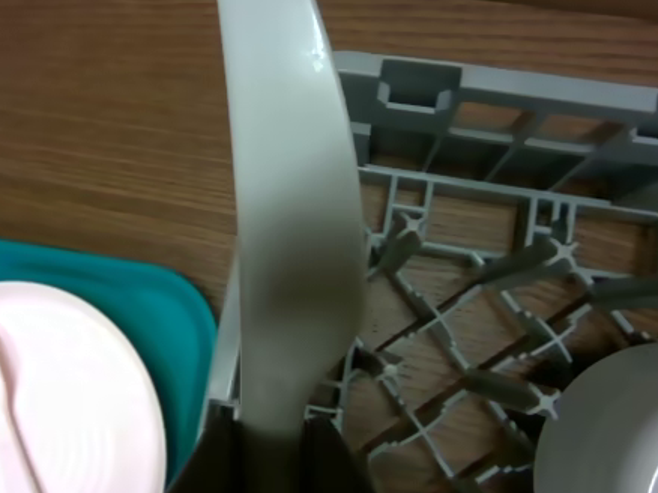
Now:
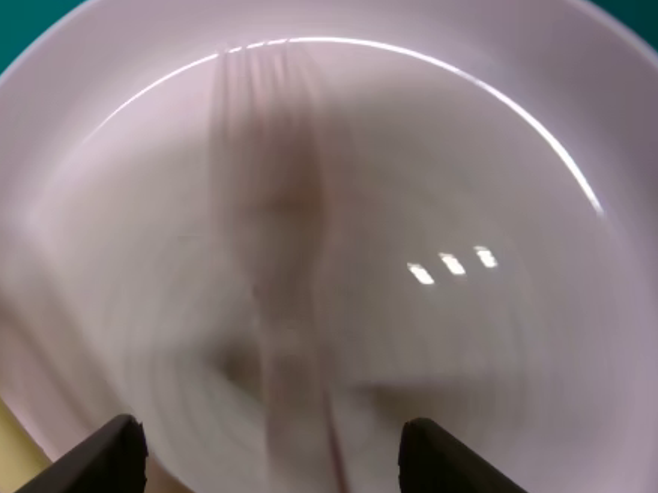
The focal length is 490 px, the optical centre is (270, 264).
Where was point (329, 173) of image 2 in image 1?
[15, 362]
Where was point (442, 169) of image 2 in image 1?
[55, 348]
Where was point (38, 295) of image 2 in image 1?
out of view
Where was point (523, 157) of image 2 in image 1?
[80, 335]
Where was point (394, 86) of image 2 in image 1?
[29, 322]
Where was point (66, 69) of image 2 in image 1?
out of view
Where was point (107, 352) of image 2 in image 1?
out of view
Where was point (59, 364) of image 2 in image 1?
out of view
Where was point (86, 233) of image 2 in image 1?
out of view
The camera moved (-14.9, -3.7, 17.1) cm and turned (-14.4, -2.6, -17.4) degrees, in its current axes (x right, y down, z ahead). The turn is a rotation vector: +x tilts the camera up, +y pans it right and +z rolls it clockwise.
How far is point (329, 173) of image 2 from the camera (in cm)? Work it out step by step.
Match in image 1: (15, 362)
Lens distortion: small
Without the rotation = (15, 362) rotated by (14.4, 2.6, 17.4) degrees = (43, 163)
Shift in x = 43 - 329 = -286 px
Pixels from centre = 43 - 270 = -227 px
Depth = (focal length · move right - pixels from centre · move ahead) / shift = (490 · (-14.9) - (-227) · 17.1) / (-286) = (-7301 - (-3881.7)) / (-286) = -3419.3 / (-286) = 12.0 cm
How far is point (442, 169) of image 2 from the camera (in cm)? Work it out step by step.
Match in image 1: (55, 348)
Lens distortion: small
Without the rotation = (55, 348) rotated by (14.4, 2.6, 17.4) degrees = (83, 162)
Shift in x = 83 - 442 = -359 px
Pixels from centre = 83 - 270 = -187 px
Depth = (focal length · move right - pixels from centre · move ahead) / shift = (490 · (-14.9) - (-187) · 17.1) / (-359) = (-7301 - (-3197.7)) / (-359) = -4103.3 / (-359) = 11.4 cm
